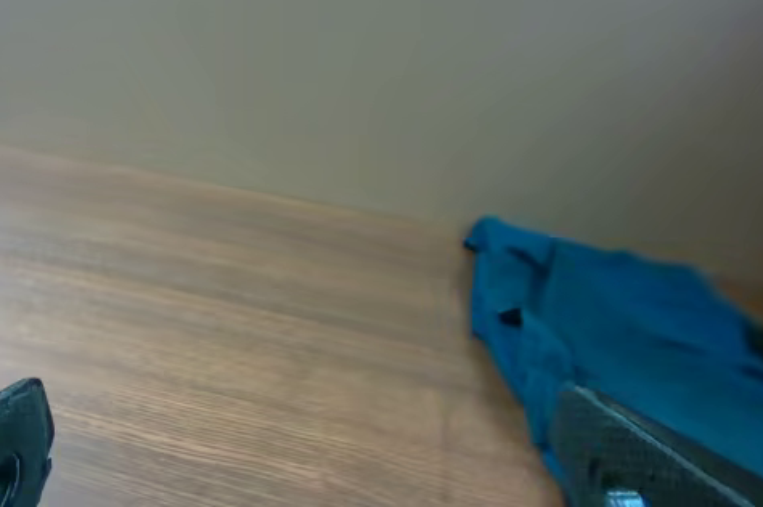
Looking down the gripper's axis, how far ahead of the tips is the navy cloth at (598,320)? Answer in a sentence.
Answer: Looking down the gripper's axis, the fingertips are behind the navy cloth at (598,320) by 28.2 centimeters.
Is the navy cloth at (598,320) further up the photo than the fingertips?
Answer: Yes.
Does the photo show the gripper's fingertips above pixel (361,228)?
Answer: No.
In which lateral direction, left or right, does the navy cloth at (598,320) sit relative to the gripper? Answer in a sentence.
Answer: To line up with the navy cloth at (598,320), the gripper must shift right.
